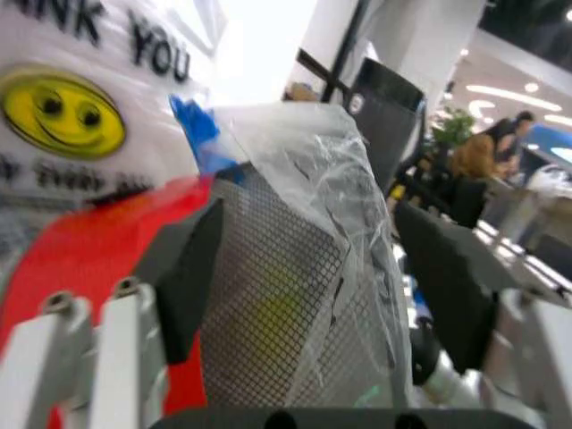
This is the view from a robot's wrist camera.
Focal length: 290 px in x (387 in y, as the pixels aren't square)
Input: Check whether the distance from the camera to the surface at x=216, y=161 exceeds 11 cm. Answer in JSON.
Output: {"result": true}
Input: From the camera's point of view, which is nearer: the surface at x=155, y=119 or the surface at x=213, y=176? Answer in JSON.
Output: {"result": "surface at x=213, y=176"}
Input: Which is closer: the surface at x=113, y=117, the surface at x=320, y=176? Answer in JSON.
Output: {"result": "surface at x=320, y=176"}
Input: For the log: distance between the surface at x=323, y=166 and the surface at x=213, y=176? Report lengths in centimeters. Answer in JSON.
Output: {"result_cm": 9.3}
